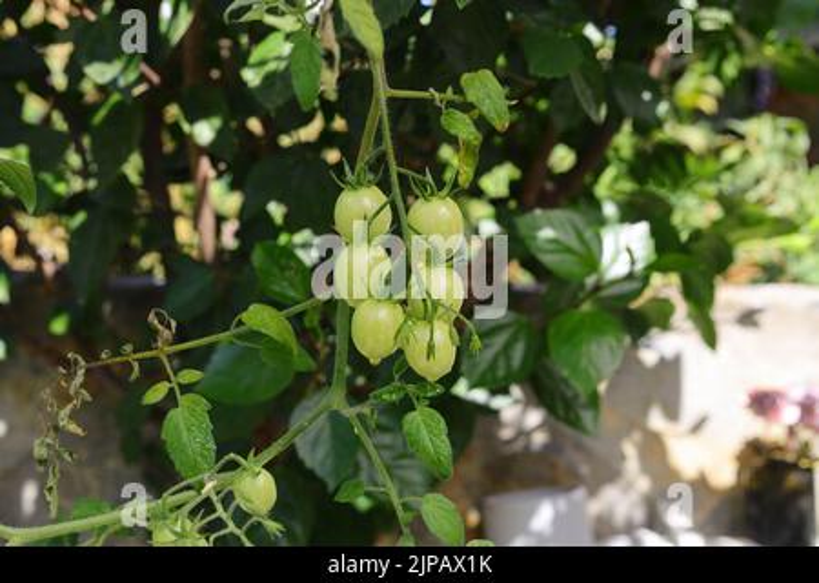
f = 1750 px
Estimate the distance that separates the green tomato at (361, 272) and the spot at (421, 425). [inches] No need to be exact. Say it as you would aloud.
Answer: four inches
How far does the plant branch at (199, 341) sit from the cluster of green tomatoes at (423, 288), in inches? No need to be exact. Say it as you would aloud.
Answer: six inches
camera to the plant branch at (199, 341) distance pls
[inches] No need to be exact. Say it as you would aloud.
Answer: thirty-seven inches
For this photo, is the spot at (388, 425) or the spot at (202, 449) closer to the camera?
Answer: the spot at (202, 449)
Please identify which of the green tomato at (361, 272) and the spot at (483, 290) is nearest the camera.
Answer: the green tomato at (361, 272)
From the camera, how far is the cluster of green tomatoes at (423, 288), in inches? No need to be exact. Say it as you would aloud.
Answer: thirty-four inches
